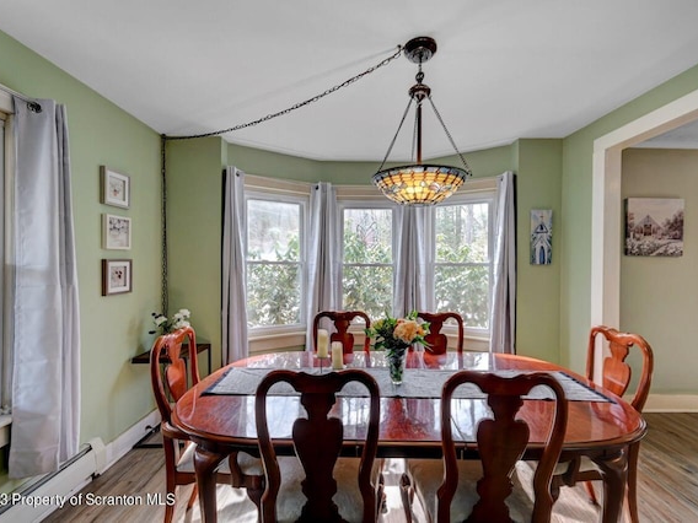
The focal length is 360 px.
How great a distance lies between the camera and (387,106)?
264cm

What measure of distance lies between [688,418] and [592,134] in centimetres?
263

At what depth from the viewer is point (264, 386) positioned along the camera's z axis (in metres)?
1.18

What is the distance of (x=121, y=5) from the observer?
161cm

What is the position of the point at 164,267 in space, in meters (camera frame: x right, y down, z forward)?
(-1.68, 0.05, 3.29)

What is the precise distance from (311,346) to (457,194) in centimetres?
218

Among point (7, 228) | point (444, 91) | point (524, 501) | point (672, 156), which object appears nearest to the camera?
point (524, 501)

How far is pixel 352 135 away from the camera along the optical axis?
3246mm

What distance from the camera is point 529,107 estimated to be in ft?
8.66

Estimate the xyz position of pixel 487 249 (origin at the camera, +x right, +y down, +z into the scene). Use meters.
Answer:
(1.43, -0.12, 3.68)

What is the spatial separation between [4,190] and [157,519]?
1.91 meters

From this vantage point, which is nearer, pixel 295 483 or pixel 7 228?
pixel 295 483

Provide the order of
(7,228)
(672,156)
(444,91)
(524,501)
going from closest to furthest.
(524,501) → (7,228) → (444,91) → (672,156)

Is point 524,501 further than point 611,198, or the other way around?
point 611,198

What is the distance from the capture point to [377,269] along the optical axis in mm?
4003

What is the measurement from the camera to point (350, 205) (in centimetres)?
398

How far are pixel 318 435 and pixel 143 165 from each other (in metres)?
2.77

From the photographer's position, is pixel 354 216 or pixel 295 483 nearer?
pixel 295 483

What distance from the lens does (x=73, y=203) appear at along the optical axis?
7.41ft

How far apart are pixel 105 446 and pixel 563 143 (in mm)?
4382

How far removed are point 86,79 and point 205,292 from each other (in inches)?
71.1

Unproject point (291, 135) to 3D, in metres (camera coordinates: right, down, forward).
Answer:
(-0.52, -1.14, 3.27)

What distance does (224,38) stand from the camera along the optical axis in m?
1.85
